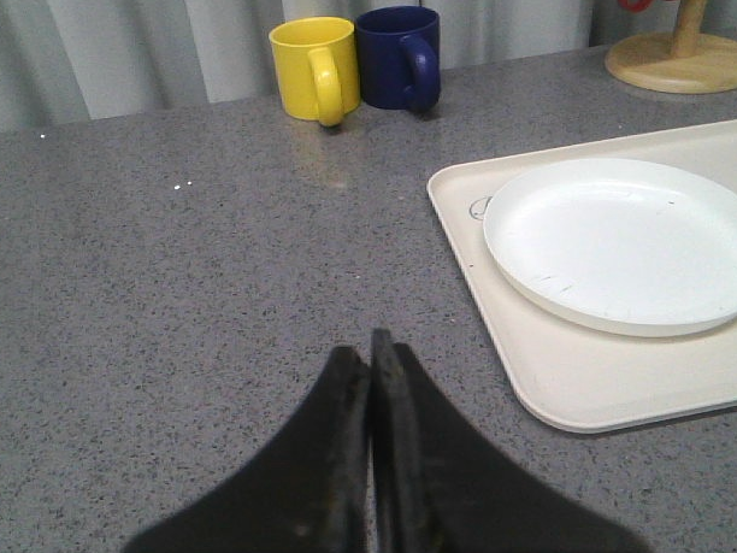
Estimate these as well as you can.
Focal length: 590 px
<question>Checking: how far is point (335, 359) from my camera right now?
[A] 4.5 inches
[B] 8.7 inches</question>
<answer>[A]</answer>
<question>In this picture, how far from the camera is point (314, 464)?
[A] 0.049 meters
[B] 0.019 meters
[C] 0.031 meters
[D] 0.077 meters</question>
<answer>[D]</answer>
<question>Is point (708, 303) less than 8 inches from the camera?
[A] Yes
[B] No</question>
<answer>[B]</answer>
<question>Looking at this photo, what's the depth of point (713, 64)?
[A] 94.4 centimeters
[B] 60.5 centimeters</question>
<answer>[B]</answer>
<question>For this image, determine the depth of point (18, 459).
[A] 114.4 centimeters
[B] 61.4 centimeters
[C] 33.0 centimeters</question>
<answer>[C]</answer>
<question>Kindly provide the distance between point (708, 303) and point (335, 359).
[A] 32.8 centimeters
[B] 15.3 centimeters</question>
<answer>[A]</answer>
